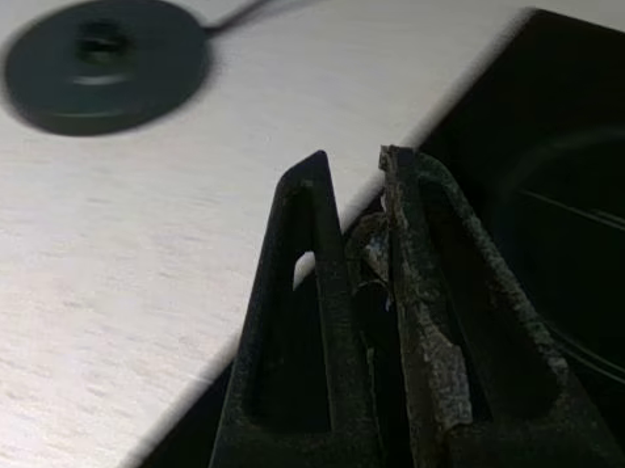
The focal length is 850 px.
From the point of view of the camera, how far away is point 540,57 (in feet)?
1.815

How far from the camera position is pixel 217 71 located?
557 millimetres

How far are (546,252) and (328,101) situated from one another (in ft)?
0.567

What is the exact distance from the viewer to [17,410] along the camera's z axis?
1.263ft

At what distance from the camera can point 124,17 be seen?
0.579 meters

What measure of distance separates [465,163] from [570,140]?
0.066 metres

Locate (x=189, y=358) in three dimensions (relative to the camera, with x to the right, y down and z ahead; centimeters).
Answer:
(-5.8, 5.8, 40.1)

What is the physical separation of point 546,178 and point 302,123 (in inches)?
5.86

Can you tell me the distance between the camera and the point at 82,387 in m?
0.392

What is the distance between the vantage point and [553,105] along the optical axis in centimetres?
51.9

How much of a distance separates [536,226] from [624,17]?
0.718ft

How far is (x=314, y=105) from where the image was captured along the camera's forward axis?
0.531 meters

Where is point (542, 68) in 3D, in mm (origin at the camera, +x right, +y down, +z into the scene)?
(148, -107, 544)

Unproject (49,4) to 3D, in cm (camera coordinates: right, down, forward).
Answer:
(-19.8, -17.2, 62.7)

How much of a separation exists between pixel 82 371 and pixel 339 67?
26.7 centimetres

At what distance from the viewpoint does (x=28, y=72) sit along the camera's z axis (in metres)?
0.543

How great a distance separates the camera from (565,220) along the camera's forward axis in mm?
451

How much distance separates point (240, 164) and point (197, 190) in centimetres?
3.2
